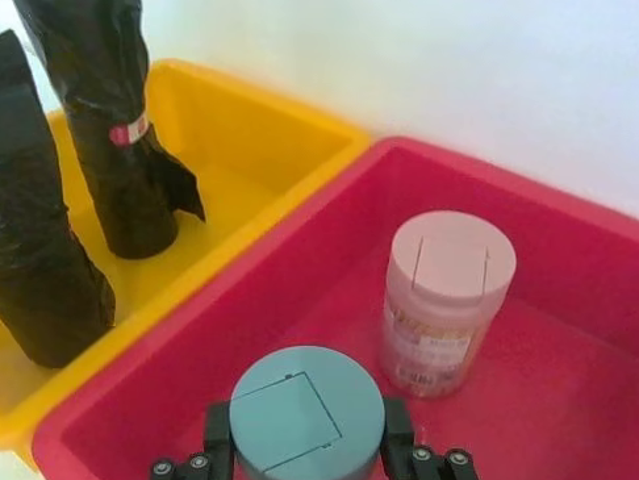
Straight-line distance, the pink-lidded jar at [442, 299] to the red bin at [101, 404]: 0.13 m.
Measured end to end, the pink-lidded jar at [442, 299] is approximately 0.09 m.
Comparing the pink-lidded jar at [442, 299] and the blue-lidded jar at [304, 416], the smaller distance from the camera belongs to the blue-lidded jar.
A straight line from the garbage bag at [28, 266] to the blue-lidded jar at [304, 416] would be 0.14 m long.
